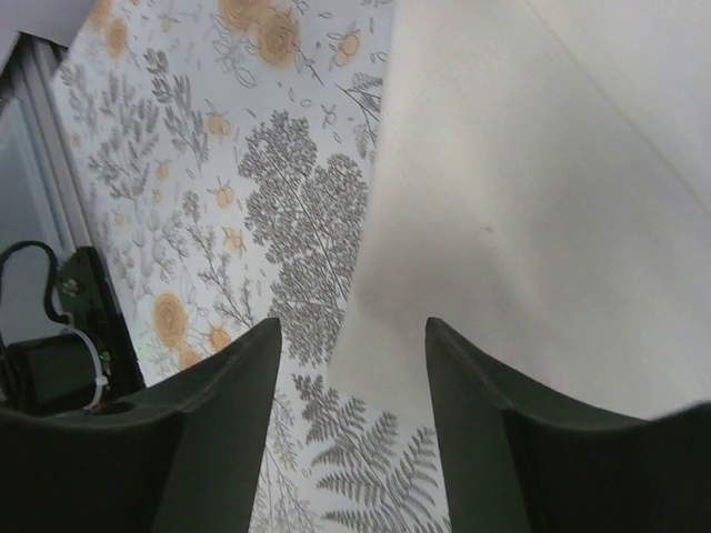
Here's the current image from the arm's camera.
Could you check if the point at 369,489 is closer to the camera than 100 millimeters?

no

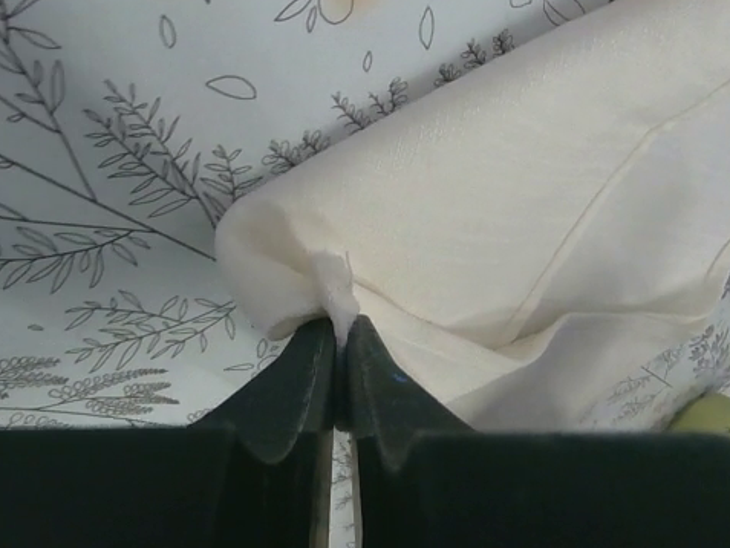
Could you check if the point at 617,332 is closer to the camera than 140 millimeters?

no

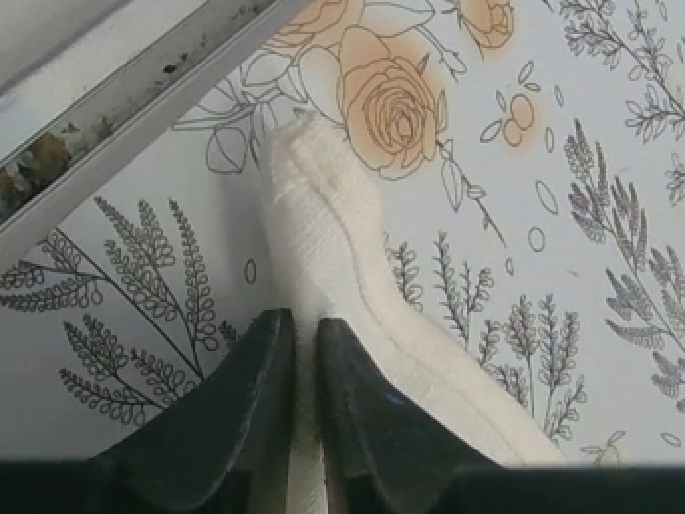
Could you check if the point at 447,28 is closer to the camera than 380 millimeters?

yes

